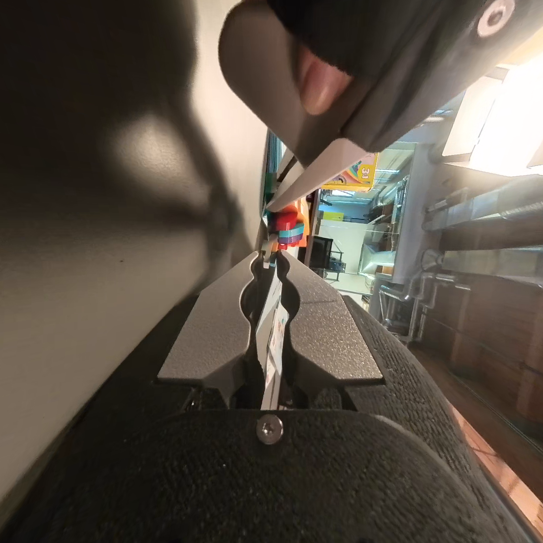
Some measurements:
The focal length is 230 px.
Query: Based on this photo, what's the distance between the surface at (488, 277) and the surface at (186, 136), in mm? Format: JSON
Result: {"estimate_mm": 4374}
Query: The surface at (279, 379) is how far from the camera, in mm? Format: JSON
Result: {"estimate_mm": 618}
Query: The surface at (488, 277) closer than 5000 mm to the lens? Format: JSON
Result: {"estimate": true}
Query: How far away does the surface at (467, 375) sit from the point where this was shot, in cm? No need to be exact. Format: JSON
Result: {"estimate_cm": 353}
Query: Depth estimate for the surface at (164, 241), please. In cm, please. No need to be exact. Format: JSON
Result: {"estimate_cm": 8}
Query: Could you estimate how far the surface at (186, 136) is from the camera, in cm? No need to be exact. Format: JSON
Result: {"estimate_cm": 8}
